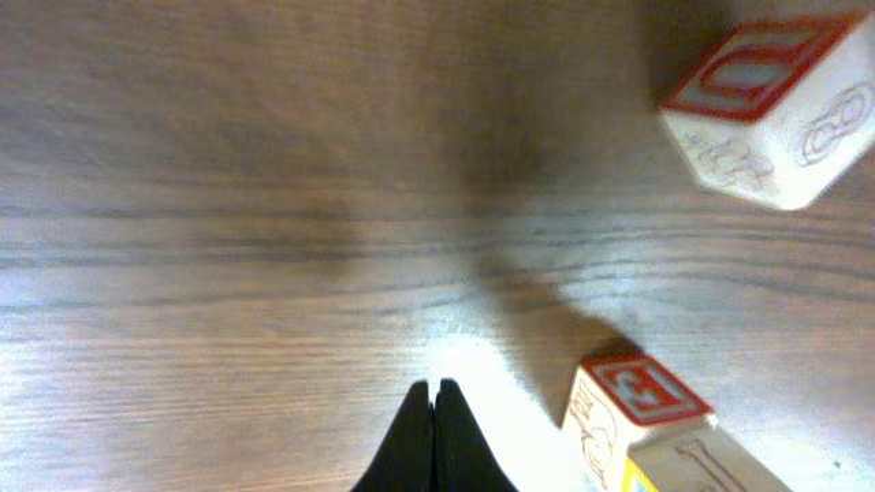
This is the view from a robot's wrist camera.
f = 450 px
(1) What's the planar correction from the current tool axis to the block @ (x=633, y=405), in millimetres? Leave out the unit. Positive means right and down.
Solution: 59, 28
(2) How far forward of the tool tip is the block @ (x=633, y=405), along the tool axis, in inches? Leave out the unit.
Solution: 1.1
